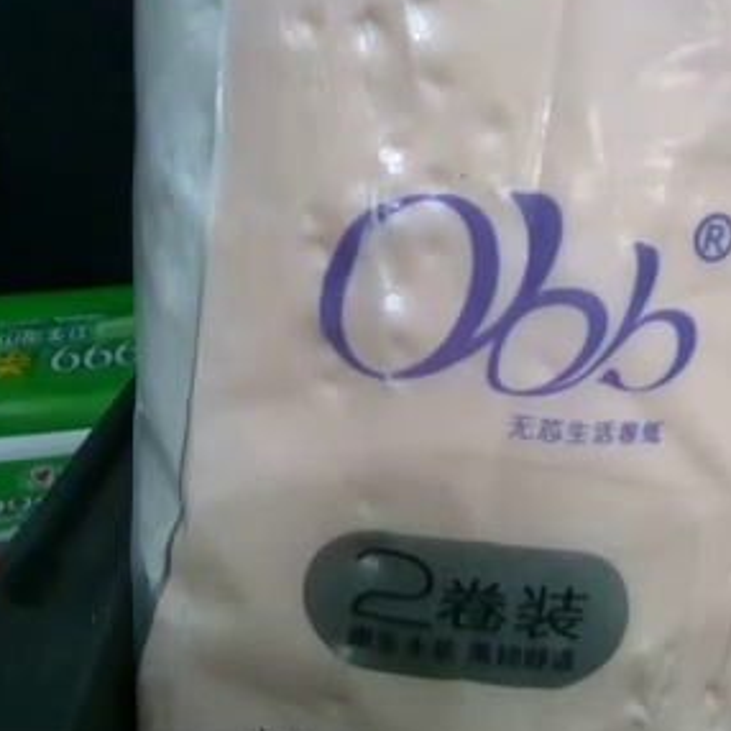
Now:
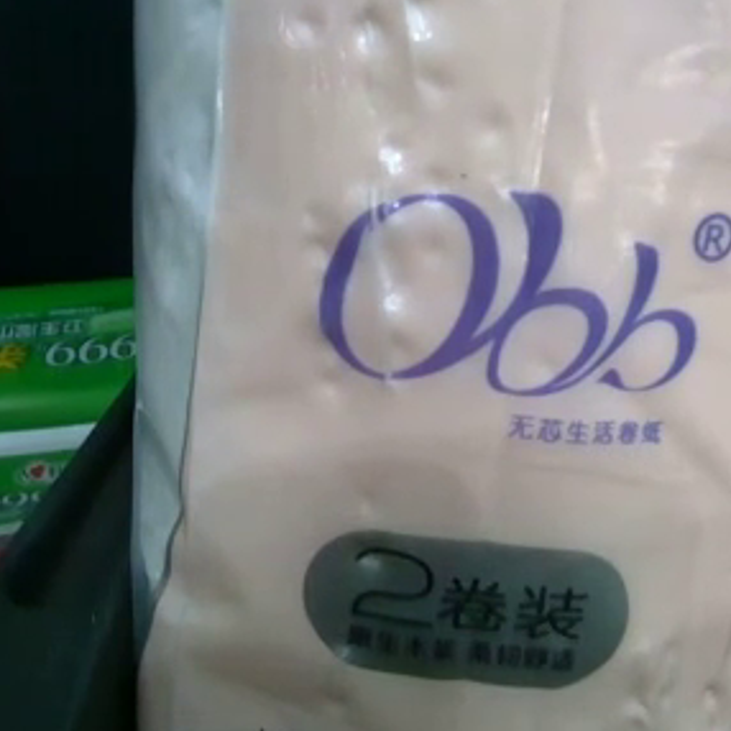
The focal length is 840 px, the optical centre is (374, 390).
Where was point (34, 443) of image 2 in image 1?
[39, 447]
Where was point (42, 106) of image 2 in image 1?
[46, 117]
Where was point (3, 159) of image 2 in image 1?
[8, 170]
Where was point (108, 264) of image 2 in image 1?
[112, 271]
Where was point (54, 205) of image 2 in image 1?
[58, 215]
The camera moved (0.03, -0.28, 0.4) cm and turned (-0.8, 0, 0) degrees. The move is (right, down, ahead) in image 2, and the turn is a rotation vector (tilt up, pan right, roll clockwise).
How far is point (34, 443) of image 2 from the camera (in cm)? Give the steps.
Same point in image 1: (39, 447)
Lens distortion: small
With the camera's turn undone = (39, 447) rotated by (0.8, 0, 0) degrees = (39, 435)
Disparity in y = 435 - 443 = -8 px, too small to triangulate
Depth ~ 31.6 cm
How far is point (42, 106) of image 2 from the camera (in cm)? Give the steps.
Same point in image 1: (46, 117)
Lens distortion: small
With the camera's turn undone = (46, 117) rotated by (0.8, 0, 0) degrees = (44, 104)
Disparity in x = 44 - 42 = 2 px, too small to triangulate
Depth ~ 51.3 cm
